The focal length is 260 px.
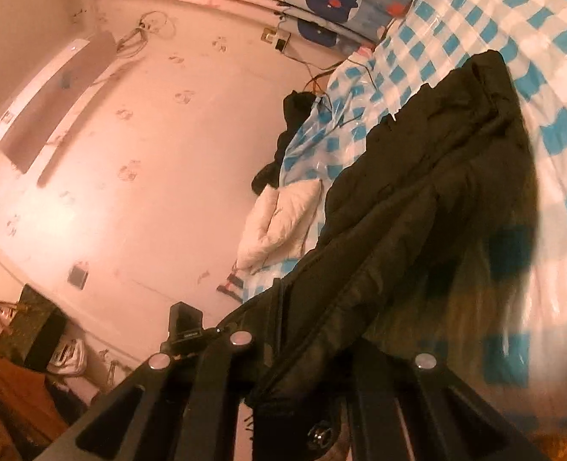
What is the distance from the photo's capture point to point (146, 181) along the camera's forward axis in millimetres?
1075

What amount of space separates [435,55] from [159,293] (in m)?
1.27

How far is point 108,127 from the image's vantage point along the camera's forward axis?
1.06m

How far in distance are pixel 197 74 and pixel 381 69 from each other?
1037 mm

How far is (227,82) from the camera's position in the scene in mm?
1306

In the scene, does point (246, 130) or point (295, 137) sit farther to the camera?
point (246, 130)

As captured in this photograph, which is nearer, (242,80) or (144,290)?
(144,290)

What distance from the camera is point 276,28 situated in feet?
3.55

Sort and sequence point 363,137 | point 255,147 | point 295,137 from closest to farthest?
point 363,137, point 295,137, point 255,147

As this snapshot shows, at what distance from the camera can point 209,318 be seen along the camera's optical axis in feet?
3.40

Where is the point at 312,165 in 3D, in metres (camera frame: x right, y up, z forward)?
(0.103, 0.232, 0.923)

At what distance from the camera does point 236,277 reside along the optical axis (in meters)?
1.05

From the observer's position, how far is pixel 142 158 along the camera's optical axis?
1.09 meters

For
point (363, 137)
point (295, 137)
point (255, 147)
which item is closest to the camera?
point (363, 137)

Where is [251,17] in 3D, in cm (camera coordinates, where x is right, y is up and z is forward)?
(-17.2, 106.0, 98.7)

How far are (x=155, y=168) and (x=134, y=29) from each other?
3.554ft

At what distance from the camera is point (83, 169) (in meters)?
0.98

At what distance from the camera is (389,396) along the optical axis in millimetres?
56

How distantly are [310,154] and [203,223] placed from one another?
0.55 m

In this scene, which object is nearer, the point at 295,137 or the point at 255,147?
the point at 295,137

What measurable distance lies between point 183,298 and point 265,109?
1049 mm

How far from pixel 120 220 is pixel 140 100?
0.67m

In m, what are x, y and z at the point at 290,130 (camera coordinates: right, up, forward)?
(0.027, 0.402, 1.011)
